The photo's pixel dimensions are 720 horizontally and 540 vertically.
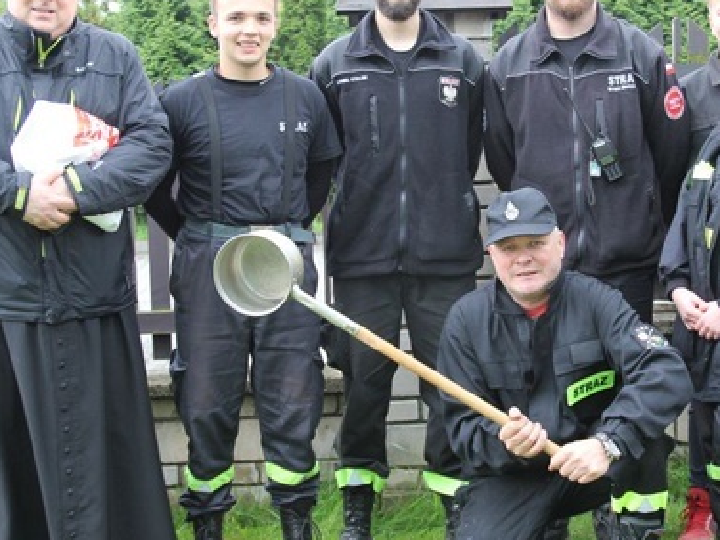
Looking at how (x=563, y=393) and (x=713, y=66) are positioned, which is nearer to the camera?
(x=563, y=393)

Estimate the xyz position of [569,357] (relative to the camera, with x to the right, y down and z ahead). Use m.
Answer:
(0.73, 0.30, 4.14)

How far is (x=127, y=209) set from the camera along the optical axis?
4.55m

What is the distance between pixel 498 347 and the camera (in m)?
4.25

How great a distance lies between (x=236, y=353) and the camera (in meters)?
4.74

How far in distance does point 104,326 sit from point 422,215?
51.6 inches

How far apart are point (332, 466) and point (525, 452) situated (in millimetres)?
2070

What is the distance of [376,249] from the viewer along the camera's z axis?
4934mm

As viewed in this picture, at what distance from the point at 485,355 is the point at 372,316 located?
0.86 m

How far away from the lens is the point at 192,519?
488 cm

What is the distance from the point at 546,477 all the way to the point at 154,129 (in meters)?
1.92

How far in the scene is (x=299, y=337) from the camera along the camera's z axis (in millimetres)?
4766

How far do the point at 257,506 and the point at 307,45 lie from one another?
12240 millimetres

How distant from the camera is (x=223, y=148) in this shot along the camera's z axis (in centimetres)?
468

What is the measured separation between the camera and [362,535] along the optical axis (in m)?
5.14

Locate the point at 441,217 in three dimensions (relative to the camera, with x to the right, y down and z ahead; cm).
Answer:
(33, -22, 491)

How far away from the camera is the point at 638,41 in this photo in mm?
4760

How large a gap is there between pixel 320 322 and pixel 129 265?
0.77 m

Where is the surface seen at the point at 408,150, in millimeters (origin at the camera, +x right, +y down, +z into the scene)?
(200, -487, 4887)
